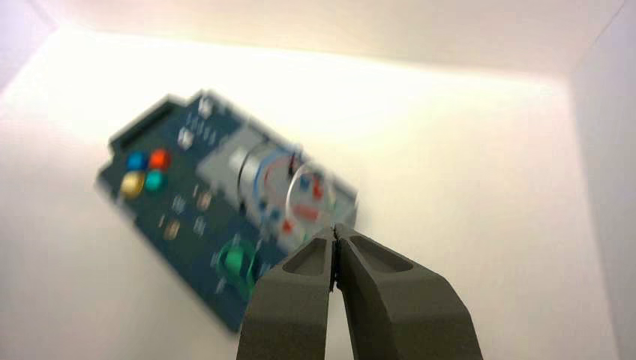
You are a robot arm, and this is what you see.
camera-to-point 512,247 distance:
0.432 m
far object point 303,31 vs point 440,145:
point 303,31
measured depth of point 611,298:
0.392 m
Euclidean point 512,247–point 350,40:
0.446 m
Euclidean distance point 161,146 to point 385,137:
0.344 m
estimated depth of point 385,137:
0.530 m
